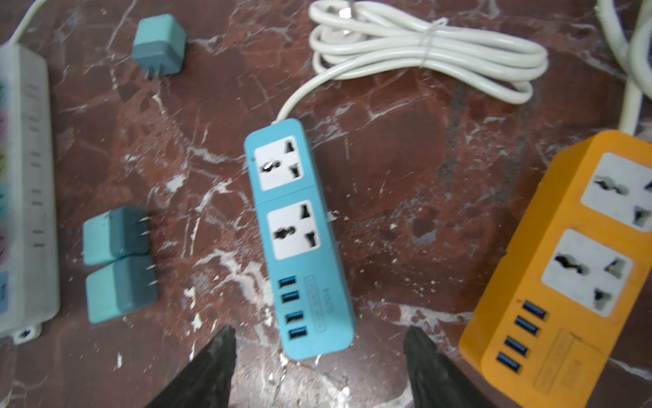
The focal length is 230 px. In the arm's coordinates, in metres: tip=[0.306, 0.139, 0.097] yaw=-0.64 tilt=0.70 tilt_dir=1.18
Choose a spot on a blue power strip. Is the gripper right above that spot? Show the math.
Blue power strip: pixel (315, 315)
Going straight down, the gripper lands at: (337, 308)
Gap right in the picture ≈ -0.015 m
Gap up in the picture ≈ -0.005 m
Picture right, in the arm's axes = (cos(yaw), sin(yaw)) = (cos(-0.64), sin(-0.64)) = (0.802, -0.597)
Picture up, in the arm's axes = (-sin(yaw), cos(yaw)) = (0.597, 0.802)
Move = gap right · picture right + gap up · picture up = -0.015 · (0.802, -0.597) + (-0.005) · (0.597, 0.802) = (-0.015, 0.005) m
New position = tip + move = (0.306, 0.139) + (-0.015, 0.005) = (0.291, 0.144) m
Length of the move = √((-0.015)² + 0.005²) = 0.016 m
Lined up (within 0.02 m)? 0.016 < 0.02, so yes
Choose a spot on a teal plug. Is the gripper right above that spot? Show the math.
Teal plug: pixel (159, 43)
Going straight down, the gripper lands at: (337, 308)
Gap right in the picture ≈ -0.177 m
Gap up in the picture ≈ 0.224 m
Picture right, in the arm's axes = (cos(yaw), sin(yaw)) = (cos(-0.64), sin(-0.64)) = (0.802, -0.597)
Picture up, in the arm's axes = (-sin(yaw), cos(yaw)) = (0.597, 0.802)
Move = gap right · picture right + gap up · picture up = -0.177 · (0.802, -0.597) + 0.224 · (0.597, 0.802) = (-0.008, 0.285) m
New position = tip + move = (0.306, 0.139) + (-0.008, 0.285) = (0.298, 0.424) m
Length of the move = √((-0.008)² + 0.285²) = 0.285 m
Lined up (within 0.02 m)? 0.285 ≥ 0.02, so no
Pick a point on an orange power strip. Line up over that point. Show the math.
Orange power strip: pixel (555, 305)
Going straight down, the gripper lands at: (337, 308)
Gap right in the picture ≈ 0.124 m
Gap up in the picture ≈ 0.006 m
Picture right, in the arm's axes = (cos(yaw), sin(yaw)) = (cos(-0.64), sin(-0.64)) = (0.802, -0.597)
Picture up, in the arm's axes = (-sin(yaw), cos(yaw)) = (0.597, 0.802)
Move = gap right · picture right + gap up · picture up = 0.124 · (0.802, -0.597) + 0.006 · (0.597, 0.802) = (0.103, -0.069) m
New position = tip + move = (0.306, 0.139) + (0.103, -0.069) = (0.409, 0.070) m
Length of the move = √(0.103² + (-0.069)²) = 0.124 m
Lined up before moving (within 0.02 m)? 0.124 ≥ 0.02, so no
